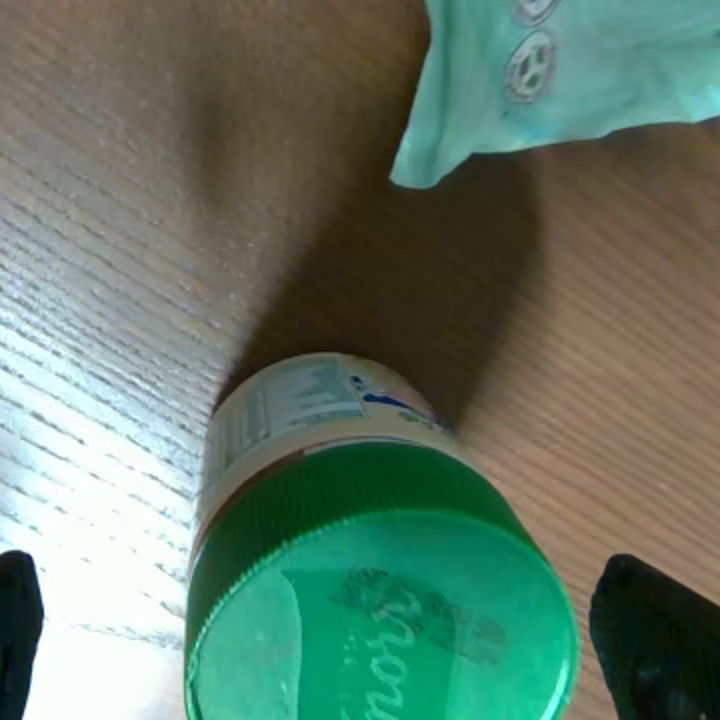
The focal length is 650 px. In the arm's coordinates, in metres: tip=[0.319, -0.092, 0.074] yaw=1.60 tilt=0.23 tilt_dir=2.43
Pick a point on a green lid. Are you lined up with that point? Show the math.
Green lid: at (381, 607)
Going straight down, the gripper lands at: (304, 585)
Gap right in the picture ≈ 0.011 m
Gap up in the picture ≈ -0.004 m
Picture right, in the arm's axes = (cos(yaw), sin(yaw)) = (cos(1.60), sin(1.60)) = (-0.029, 1.000)
Picture up, in the arm's axes = (-sin(yaw), cos(yaw)) = (-1.000, -0.029)
Move = gap right × picture right + gap up × picture up = 0.011 × (-0.029, 1.000) + (-0.004) × (-1.000, -0.029) = (0.004, 0.011) m
Goal = tip + move = (0.319, -0.092) + (0.004, 0.011) = (0.323, -0.081) m
Distance to move = √(0.004² + 0.011²) = 0.012 m
Lined up (within 0.02 m)? 0.012 < 0.02, so yes
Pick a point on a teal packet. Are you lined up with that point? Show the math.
Teal packet: at (551, 71)
Going straight down, the gripper lands at: (304, 585)
Gap right in the picture ≈ 0.057 m
Gap up in the picture ≈ 0.079 m
Picture right, in the arm's axes = (cos(yaw), sin(yaw)) = (cos(1.60), sin(1.60)) = (-0.029, 1.000)
Picture up, in the arm's axes = (-sin(yaw), cos(yaw)) = (-1.000, -0.029)
Move = gap right × picture right + gap up × picture up = 0.057 × (-0.029, 1.000) + 0.079 × (-1.000, -0.029) = (-0.081, 0.055) m
Goal = tip + move = (0.319, -0.092) + (-0.081, 0.055) = (0.238, -0.037) m
Distance to move = √((-0.081)² + 0.055²) = 0.098 m
Lined up (within 0.02 m)? 0.098 ≥ 0.02, so no
